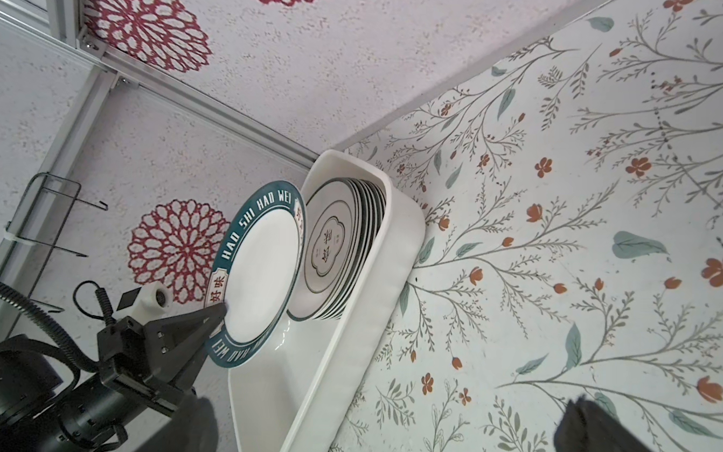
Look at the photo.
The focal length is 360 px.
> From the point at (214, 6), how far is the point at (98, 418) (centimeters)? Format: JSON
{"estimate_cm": 45.0}
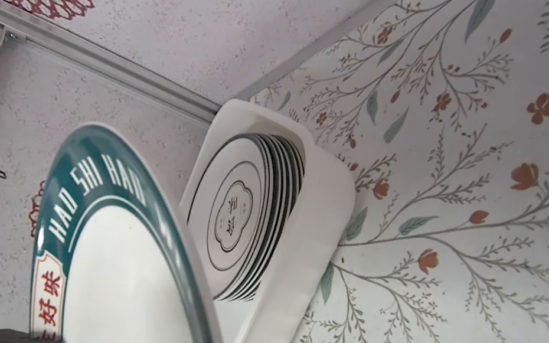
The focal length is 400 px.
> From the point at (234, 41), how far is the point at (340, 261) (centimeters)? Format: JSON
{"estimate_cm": 34.9}
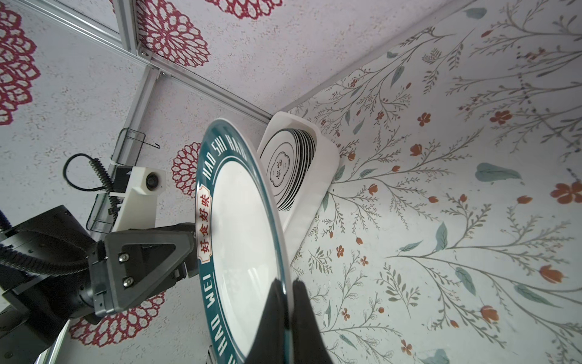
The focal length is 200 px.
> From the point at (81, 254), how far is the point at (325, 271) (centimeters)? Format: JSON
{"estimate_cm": 31.9}
